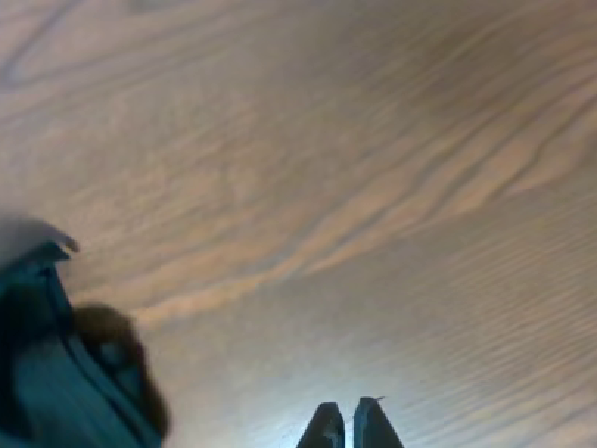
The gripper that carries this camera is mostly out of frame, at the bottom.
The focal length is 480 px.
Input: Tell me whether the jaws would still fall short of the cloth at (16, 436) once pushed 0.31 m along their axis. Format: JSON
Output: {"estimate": false}
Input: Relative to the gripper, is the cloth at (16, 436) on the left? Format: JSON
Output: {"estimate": true}
